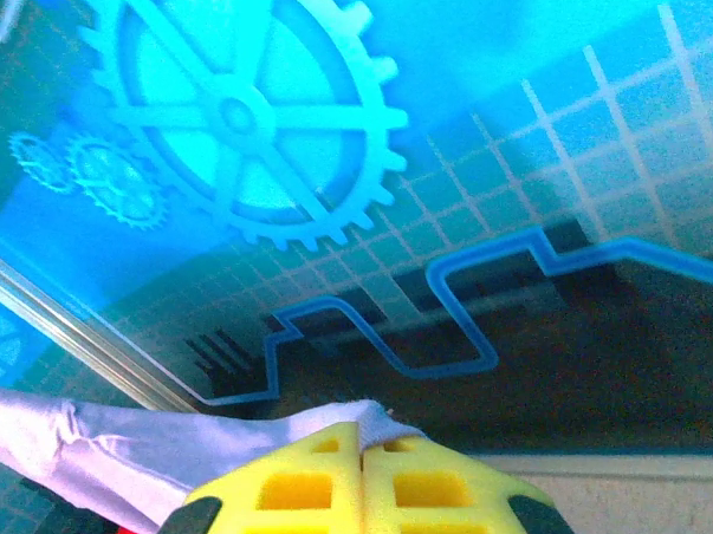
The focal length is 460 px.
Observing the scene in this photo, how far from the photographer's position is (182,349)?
73.3 cm

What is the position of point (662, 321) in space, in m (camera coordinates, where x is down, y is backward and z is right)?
(0.044, -0.367, 0.245)

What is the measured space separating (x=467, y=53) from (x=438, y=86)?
28mm

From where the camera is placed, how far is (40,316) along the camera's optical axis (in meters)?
0.77

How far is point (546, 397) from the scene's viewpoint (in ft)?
1.58

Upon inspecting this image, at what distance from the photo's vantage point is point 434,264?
41.5 cm

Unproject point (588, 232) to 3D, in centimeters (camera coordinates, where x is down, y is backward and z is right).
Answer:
(-2.5, -33.8, 17.0)

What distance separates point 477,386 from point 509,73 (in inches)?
13.55

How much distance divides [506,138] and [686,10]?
11.2 cm

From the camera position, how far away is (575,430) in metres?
0.51

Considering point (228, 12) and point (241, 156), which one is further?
point (241, 156)

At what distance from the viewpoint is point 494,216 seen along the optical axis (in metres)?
0.36

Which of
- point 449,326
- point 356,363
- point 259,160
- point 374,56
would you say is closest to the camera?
point 374,56

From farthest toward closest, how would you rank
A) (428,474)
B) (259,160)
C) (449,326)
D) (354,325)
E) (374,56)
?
(354,325)
(449,326)
(259,160)
(374,56)
(428,474)

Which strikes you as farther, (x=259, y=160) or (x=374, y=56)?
(x=259, y=160)

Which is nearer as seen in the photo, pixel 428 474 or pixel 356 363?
pixel 428 474

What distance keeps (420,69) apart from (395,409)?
44.5cm

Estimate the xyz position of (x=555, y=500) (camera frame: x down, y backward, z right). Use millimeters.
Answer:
(250, -486, 212)

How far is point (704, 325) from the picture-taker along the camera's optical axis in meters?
0.35

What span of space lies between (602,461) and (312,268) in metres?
0.37

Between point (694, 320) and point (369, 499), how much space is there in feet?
1.28

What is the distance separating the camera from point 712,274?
12.77 inches

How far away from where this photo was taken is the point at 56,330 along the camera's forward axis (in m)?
0.78
